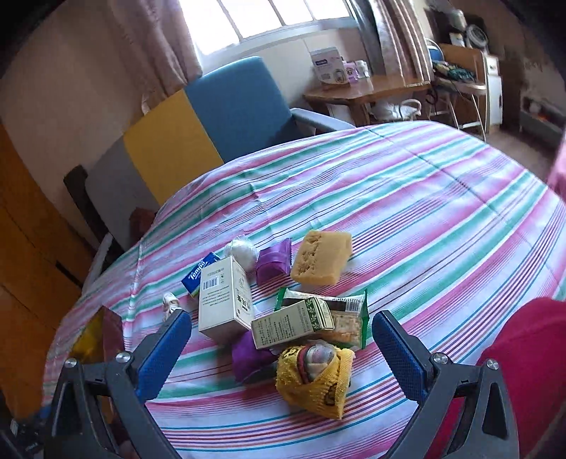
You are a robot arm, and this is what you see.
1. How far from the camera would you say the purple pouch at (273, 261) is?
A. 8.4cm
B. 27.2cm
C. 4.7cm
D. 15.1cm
B. 27.2cm
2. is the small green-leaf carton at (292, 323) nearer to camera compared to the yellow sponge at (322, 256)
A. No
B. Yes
B. Yes
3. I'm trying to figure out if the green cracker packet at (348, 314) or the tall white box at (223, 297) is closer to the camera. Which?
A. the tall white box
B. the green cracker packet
B. the green cracker packet
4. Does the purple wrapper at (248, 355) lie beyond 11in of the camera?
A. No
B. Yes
A. No
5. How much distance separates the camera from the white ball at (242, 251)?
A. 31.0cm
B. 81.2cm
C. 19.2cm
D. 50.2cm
A. 31.0cm
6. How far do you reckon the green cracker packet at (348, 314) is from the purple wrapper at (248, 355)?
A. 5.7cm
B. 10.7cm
B. 10.7cm
